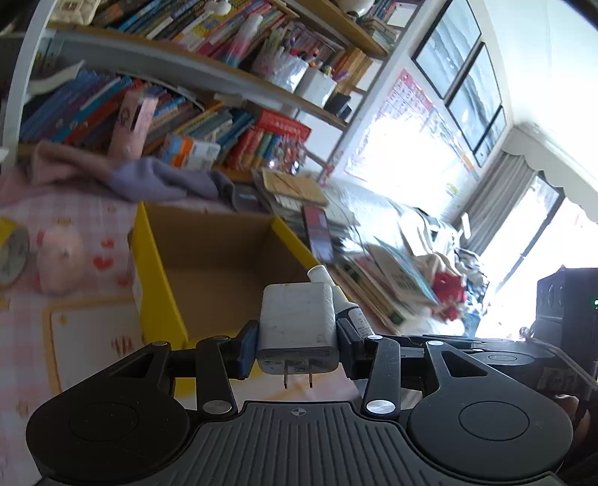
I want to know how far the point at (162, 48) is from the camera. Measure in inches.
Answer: Depth: 17.3 in.
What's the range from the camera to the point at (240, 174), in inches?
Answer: Around 32.0 in.
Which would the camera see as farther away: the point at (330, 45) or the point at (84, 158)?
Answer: I think the point at (330, 45).
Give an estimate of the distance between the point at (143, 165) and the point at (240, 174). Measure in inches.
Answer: Looks like 14.1 in.
